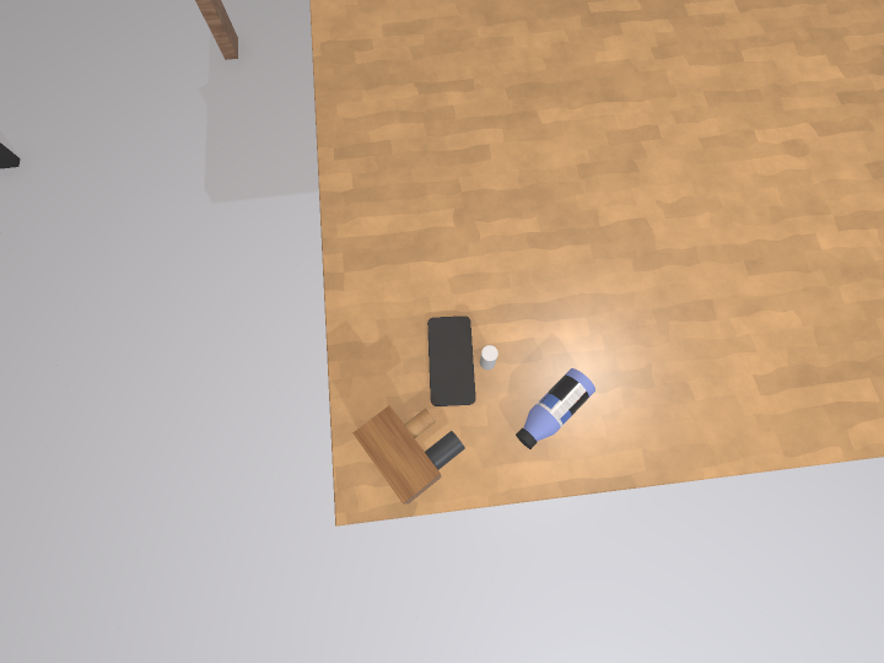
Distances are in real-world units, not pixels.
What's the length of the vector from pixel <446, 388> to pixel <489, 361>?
8.3cm.
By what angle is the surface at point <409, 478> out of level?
0°.
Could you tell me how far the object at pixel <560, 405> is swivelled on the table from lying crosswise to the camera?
44°.
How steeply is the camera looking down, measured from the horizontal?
71°.
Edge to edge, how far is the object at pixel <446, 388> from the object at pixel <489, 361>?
1.0cm.
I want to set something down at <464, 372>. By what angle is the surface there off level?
0°.
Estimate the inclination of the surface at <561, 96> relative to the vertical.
90°.
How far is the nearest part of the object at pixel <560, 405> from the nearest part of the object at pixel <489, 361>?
8.6cm.
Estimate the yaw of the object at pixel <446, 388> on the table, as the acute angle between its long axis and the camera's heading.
0°.
